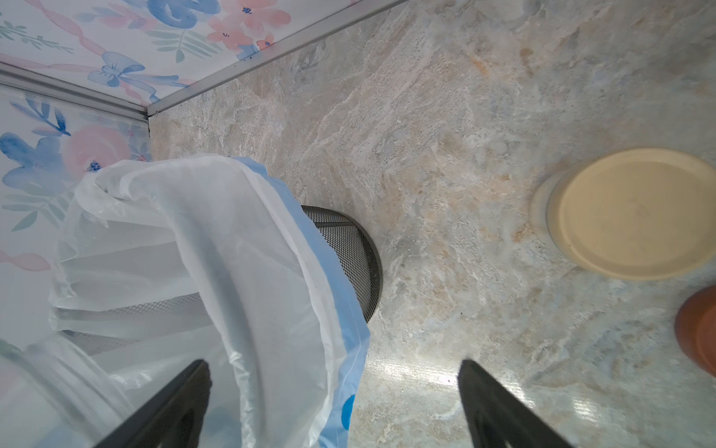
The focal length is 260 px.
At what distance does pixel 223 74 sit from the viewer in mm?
492

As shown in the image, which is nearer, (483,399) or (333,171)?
(483,399)

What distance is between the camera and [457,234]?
13.15 inches

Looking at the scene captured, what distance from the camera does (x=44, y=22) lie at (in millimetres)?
354

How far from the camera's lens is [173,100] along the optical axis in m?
0.556

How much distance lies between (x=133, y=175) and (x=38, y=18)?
1.525 feet

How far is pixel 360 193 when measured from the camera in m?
0.382

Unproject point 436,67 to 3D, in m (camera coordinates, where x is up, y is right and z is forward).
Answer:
(0.183, 0.097, 0.335)

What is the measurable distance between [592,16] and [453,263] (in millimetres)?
271

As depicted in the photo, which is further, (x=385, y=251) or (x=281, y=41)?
(x=281, y=41)

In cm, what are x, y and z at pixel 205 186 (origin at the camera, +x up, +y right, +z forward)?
(2.1, -9.1, 14.8)

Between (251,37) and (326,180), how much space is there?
0.274 m

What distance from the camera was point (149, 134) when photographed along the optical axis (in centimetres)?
59.5

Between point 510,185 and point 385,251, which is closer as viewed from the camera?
point 510,185

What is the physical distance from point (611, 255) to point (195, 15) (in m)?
0.559

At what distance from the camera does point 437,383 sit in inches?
13.75

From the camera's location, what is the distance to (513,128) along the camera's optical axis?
30.7 cm
